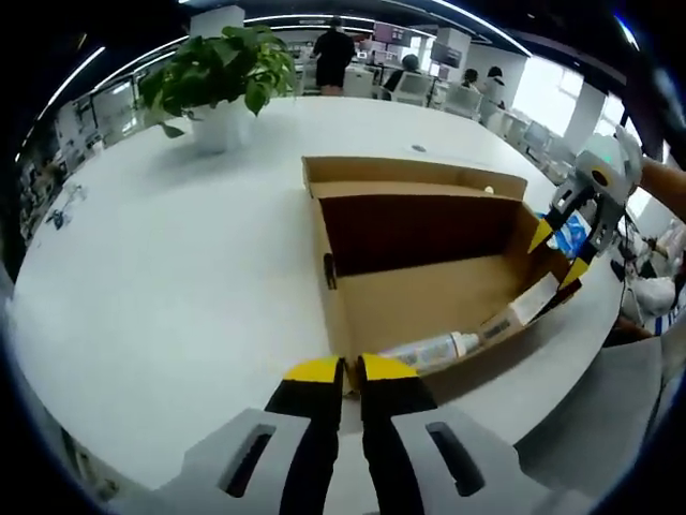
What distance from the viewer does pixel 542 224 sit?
0.20 m

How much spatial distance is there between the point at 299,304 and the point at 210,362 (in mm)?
111

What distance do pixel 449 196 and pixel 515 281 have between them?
176 millimetres

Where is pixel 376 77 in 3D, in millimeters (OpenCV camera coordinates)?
(345, -2418, 2377)

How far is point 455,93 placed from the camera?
2241 mm

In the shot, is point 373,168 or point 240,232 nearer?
point 240,232

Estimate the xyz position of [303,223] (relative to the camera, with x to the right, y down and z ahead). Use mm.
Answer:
(-63, -42, 296)

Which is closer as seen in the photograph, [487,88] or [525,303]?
[525,303]

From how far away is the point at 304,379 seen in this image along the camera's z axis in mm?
85

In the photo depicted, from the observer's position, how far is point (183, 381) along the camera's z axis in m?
0.15

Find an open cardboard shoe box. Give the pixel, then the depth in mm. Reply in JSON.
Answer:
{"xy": [429, 300], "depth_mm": 239}

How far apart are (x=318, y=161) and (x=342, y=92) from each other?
9.212 feet

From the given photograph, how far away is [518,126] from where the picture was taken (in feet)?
10.13

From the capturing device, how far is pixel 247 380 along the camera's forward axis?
166mm

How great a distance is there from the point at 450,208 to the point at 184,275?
32.4cm

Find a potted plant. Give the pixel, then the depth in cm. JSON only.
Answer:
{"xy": [220, 81], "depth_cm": 26.6}

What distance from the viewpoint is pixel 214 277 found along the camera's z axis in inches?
8.92

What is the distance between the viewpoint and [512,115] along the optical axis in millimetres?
3035

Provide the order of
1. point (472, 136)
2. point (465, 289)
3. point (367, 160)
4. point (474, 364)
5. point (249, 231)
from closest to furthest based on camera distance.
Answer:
point (474, 364)
point (465, 289)
point (249, 231)
point (367, 160)
point (472, 136)

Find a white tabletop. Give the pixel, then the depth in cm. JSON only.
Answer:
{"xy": [161, 268], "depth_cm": 22.0}
